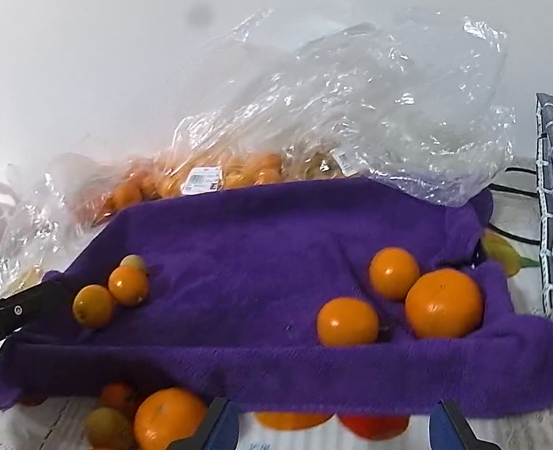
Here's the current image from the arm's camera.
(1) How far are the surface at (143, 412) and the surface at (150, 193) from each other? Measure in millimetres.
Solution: 379
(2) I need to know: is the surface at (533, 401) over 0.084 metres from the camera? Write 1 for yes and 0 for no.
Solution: 1
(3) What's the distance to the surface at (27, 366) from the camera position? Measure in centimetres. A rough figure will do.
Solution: 21
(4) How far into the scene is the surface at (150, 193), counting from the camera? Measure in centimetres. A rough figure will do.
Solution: 50
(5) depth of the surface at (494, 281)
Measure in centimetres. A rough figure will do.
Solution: 18
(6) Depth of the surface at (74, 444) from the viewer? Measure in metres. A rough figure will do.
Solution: 0.18
